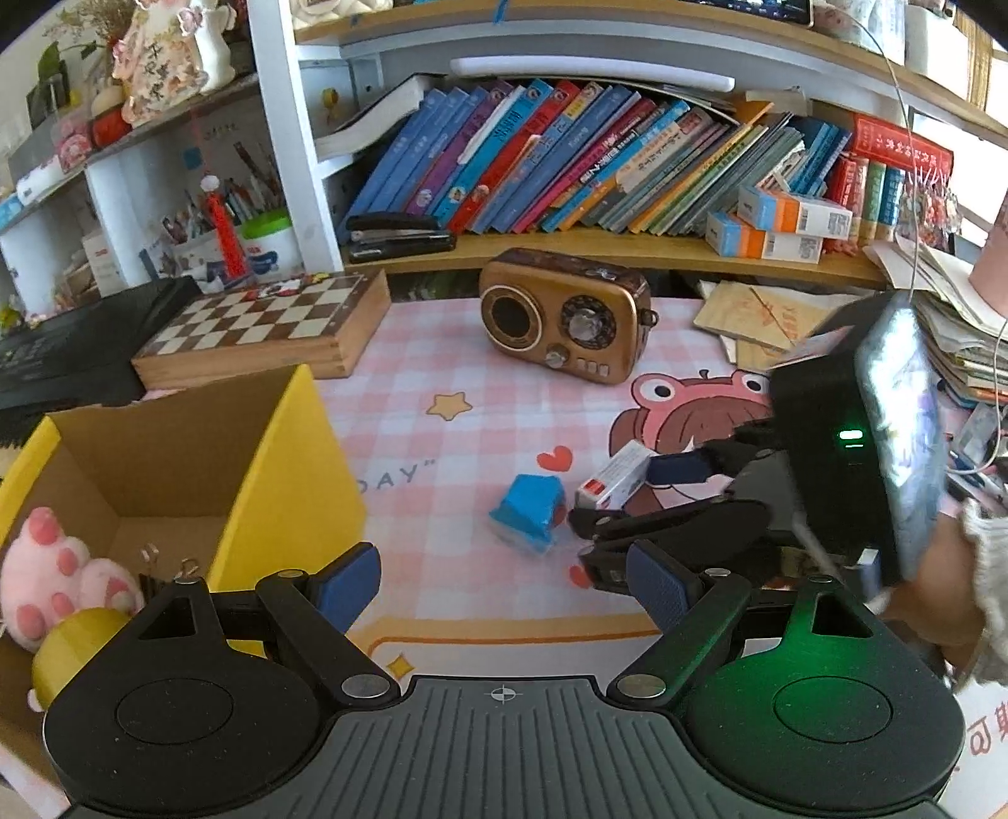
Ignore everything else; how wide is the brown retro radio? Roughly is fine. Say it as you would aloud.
nine centimetres
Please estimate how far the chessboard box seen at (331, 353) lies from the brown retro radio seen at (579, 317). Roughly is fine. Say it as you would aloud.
twenty-one centimetres
